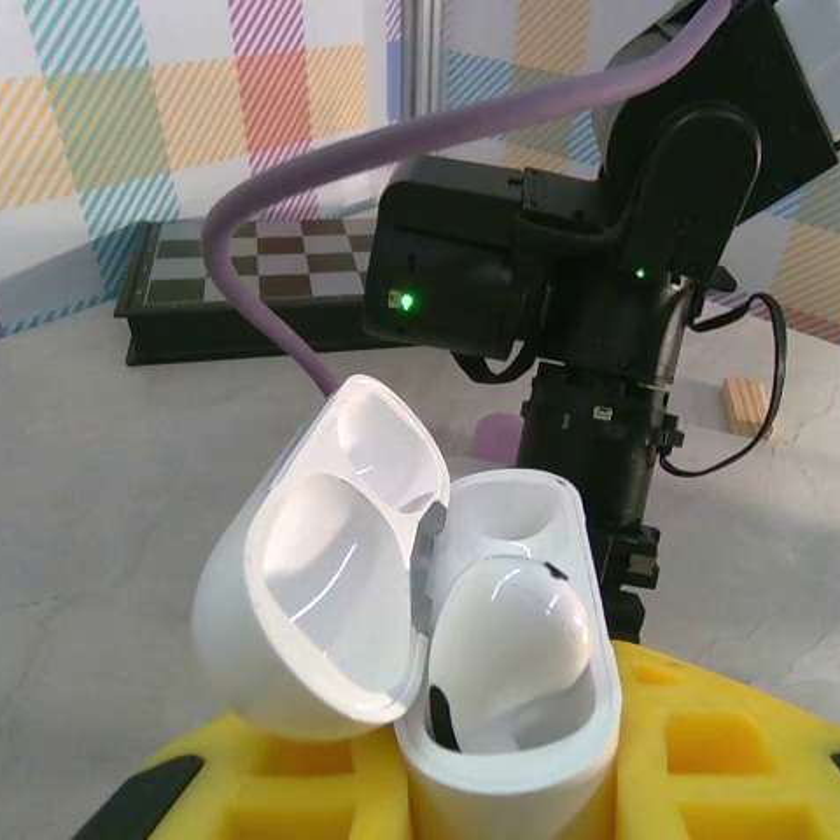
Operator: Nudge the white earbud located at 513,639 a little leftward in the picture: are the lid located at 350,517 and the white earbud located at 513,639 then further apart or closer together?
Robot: closer together
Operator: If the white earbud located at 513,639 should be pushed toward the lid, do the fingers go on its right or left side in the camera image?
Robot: right
